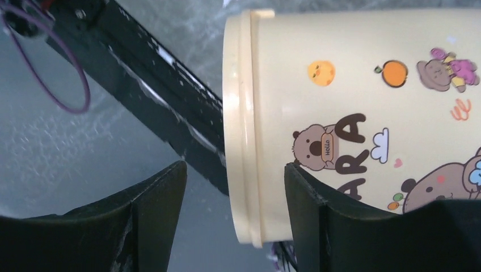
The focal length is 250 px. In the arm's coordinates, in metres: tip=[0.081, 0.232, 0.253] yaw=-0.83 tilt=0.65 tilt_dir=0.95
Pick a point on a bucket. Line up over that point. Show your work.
Bucket: pixel (351, 92)
Going straight down, the gripper lands at: (239, 158)
Offset right in the picture ≈ 0.069 m
Offset up in the picture ≈ 0.043 m
Picture right, in the arm's axes = (cos(yaw), sin(yaw)) = (cos(-0.83), sin(-0.83)) = (0.675, -0.738)
Picture up, in the arm's axes = (-sin(yaw), cos(yaw)) = (0.738, 0.675)
Move = offset right × picture right + offset up × picture up = 0.069 × (0.675, -0.738) + 0.043 × (0.738, 0.675) = (0.078, -0.022) m
Target = tip + move = (0.081, 0.232) + (0.078, -0.022) = (0.159, 0.210) m
Distance to move = √(0.078² + (-0.022)²) = 0.081 m
Already lined up (within 0.02 m)? 0.081 ≥ 0.02, so no
